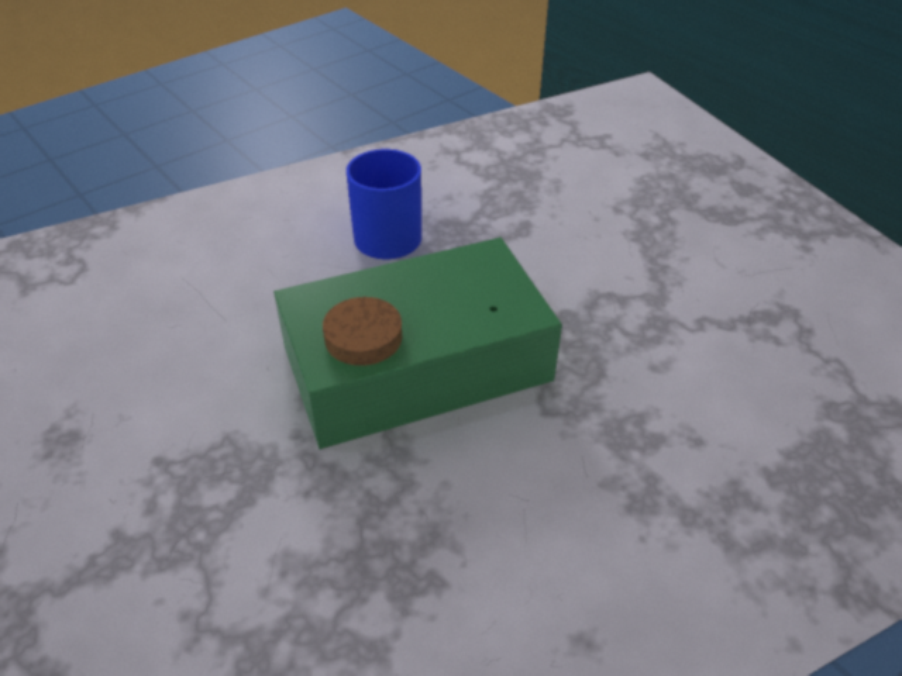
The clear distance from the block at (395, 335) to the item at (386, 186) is 5 cm.
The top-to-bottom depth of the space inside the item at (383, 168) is 4 cm.
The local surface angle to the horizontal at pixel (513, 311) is 0 degrees.
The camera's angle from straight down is 45 degrees.
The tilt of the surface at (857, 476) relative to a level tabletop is 0 degrees.
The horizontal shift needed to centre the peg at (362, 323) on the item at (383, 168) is 13 cm.
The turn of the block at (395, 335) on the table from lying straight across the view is 21 degrees.
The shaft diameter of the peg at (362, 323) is 4 cm.
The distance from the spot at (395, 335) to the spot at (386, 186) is 16 cm.
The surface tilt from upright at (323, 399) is 0 degrees.
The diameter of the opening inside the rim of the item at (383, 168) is 4 cm.
